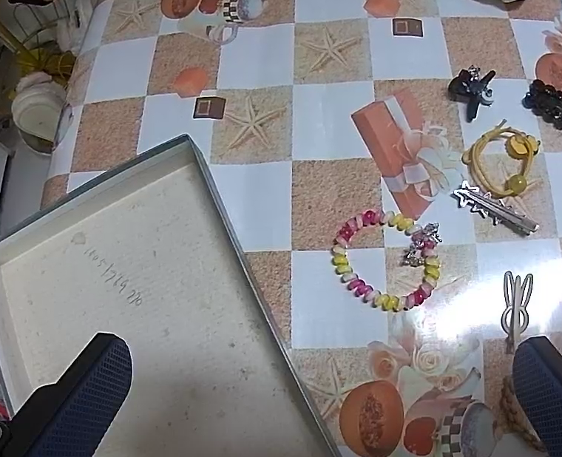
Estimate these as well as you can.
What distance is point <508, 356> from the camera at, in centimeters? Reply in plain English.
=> From where the picture was taken, point <508, 356> is about 27.0 cm away.
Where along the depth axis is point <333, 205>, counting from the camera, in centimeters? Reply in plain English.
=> The estimated depth of point <333, 205> from the camera is 31.9 cm.
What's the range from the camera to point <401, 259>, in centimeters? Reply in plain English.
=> Point <401, 259> appears at a camera distance of 30.1 cm.
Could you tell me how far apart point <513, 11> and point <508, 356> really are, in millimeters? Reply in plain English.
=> Measured point to point, point <513, 11> and point <508, 356> are 296 mm apart.
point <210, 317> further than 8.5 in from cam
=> Yes
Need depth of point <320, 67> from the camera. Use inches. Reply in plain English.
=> The z-distance from the camera to point <320, 67> is 13.8 in.
